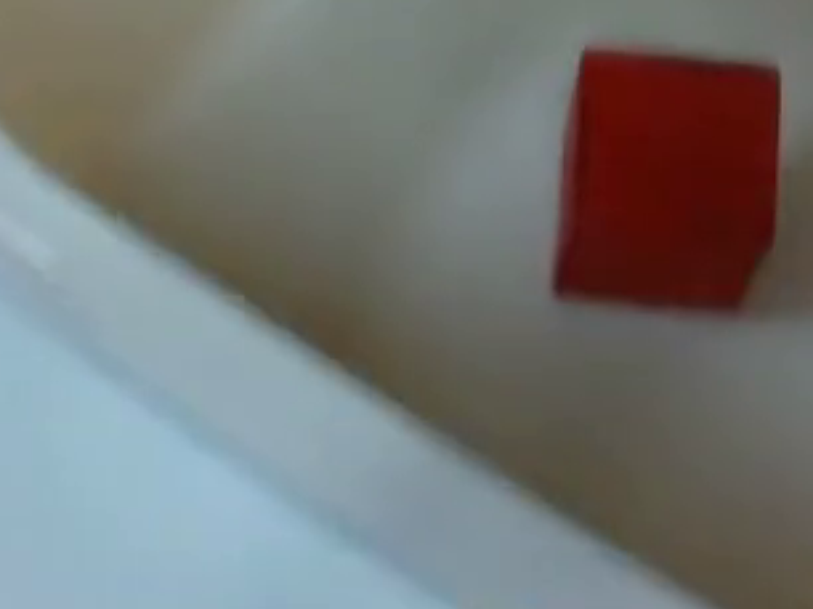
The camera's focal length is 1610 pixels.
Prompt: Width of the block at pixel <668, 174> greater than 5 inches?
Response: no

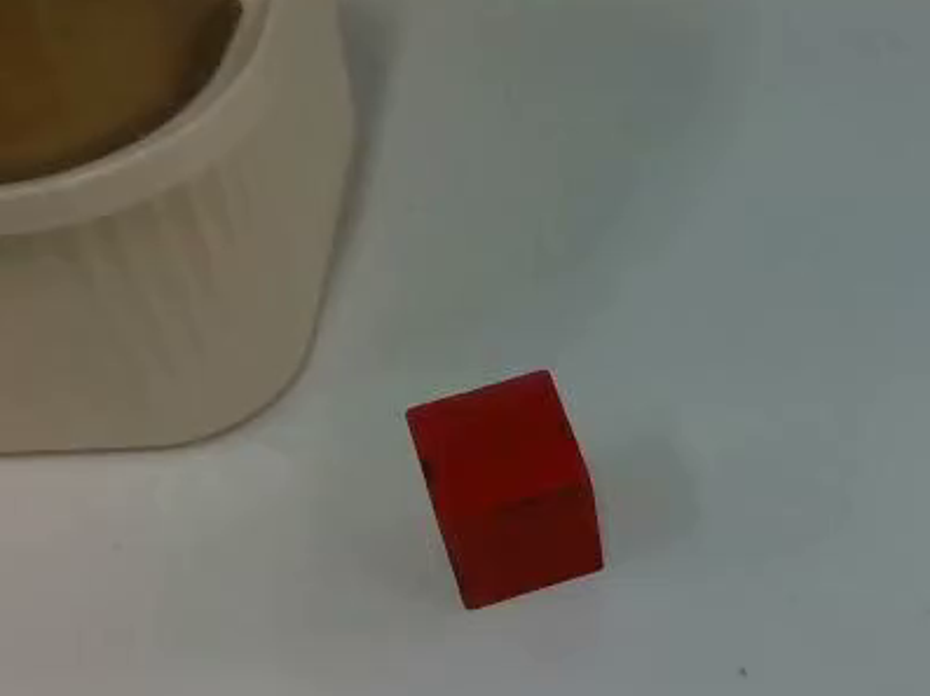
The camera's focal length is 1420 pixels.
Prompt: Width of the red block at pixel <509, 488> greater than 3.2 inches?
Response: no

